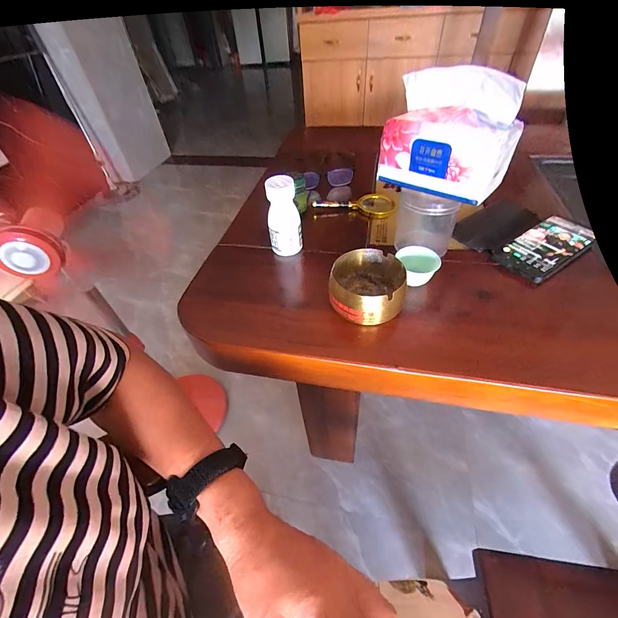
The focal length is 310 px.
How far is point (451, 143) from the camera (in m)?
0.353
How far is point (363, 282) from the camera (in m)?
0.379
